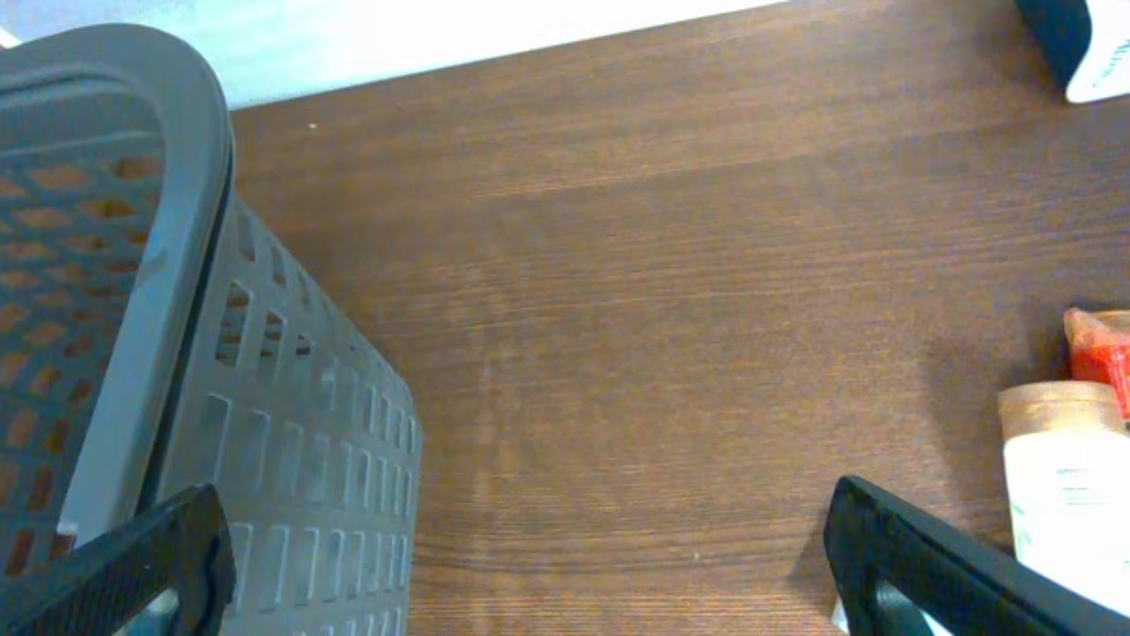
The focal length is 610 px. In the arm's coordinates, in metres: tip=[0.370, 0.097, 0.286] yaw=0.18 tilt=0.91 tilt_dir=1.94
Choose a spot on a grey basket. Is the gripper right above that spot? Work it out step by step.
Grey basket: at (151, 364)
Where the gripper would land: (649, 560)
Error right in the image ≈ -0.093 m
Error up in the image ≈ 0.035 m
Image right, in the arm's axes = (cos(yaw), sin(yaw)) = (cos(0.18), sin(0.18)) = (0.984, 0.179)
Image up, in the arm's axes = (-sin(yaw), cos(yaw)) = (-0.179, 0.984)
Move = error right × image right + error up × image up = -0.093 × (0.984, 0.179) + 0.035 × (-0.179, 0.984) = (-0.098, 0.018) m
Goal = tip + move = (0.370, 0.097) + (-0.098, 0.018) = (0.272, 0.115) m
Distance to move = √((-0.098)² + 0.018²) = 0.100 m
Lined up (within 0.02 m)? 0.100 ≥ 0.02, so no
